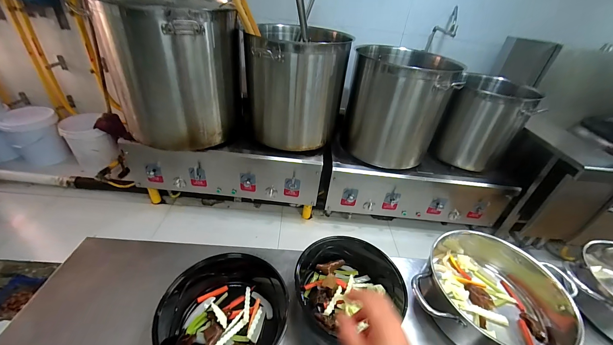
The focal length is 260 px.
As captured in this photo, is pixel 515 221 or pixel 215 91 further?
pixel 515 221

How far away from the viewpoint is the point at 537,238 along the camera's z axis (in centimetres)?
196.2

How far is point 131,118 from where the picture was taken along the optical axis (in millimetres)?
1548

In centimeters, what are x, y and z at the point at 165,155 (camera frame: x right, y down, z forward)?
(-93.2, -11.6, 172.1)

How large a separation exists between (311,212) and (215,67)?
122.6 cm

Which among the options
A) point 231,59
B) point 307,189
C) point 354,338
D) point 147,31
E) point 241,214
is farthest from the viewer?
point 241,214

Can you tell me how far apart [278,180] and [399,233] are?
3.305ft

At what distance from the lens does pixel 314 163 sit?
5.535 feet

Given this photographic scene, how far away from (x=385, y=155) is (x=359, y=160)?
17.5 cm

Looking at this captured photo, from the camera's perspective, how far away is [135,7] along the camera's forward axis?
1.216 meters

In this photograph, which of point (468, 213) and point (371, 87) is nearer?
point (371, 87)

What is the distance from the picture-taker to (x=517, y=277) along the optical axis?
27.01 inches

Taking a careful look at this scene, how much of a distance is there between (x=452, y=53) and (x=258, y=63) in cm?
173.8

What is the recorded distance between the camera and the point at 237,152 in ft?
5.700

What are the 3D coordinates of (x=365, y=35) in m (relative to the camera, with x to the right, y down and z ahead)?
(0.500, -1.151, 2.193)

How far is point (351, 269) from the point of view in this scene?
2.231ft

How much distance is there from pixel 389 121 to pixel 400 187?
0.481 m

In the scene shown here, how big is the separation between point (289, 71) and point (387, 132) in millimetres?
735

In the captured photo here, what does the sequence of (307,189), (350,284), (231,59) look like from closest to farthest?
(350,284), (231,59), (307,189)

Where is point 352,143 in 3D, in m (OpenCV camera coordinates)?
(0.323, -0.200, 1.808)

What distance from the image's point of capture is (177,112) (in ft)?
5.139

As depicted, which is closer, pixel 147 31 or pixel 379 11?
pixel 147 31

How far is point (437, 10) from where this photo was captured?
2078 mm
